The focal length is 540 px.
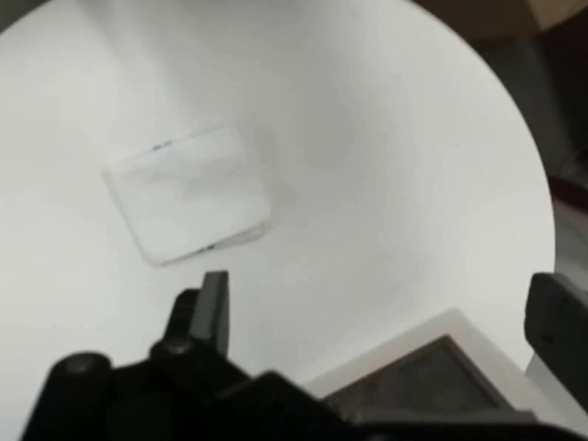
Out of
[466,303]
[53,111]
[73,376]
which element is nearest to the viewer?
[73,376]

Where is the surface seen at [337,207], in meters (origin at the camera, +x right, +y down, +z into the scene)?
(0.055, -0.017, 0.692)

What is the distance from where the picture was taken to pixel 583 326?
0.13 meters

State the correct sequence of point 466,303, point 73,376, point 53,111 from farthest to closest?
1. point 466,303
2. point 53,111
3. point 73,376

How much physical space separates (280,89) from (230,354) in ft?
1.22

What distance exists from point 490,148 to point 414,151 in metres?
0.10

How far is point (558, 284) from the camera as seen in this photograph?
150mm

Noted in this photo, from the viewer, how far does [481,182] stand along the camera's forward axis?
693mm

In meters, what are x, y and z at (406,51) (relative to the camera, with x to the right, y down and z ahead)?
(0.128, -0.193, 0.630)

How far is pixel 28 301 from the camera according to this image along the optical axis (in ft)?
2.29

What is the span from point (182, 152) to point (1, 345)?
0.37 meters

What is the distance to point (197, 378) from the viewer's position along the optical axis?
105 millimetres

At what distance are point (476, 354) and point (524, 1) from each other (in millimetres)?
527

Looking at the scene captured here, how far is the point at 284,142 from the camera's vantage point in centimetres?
65.4

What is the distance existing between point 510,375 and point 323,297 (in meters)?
0.25

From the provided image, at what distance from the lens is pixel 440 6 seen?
1103 mm

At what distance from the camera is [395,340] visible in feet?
2.53

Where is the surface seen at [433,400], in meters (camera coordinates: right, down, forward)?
(0.179, 0.231, 0.698)

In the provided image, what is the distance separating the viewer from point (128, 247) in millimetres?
694

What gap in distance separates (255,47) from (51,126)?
25.0 cm

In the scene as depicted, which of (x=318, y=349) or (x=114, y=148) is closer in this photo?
(x=114, y=148)

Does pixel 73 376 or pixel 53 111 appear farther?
pixel 53 111
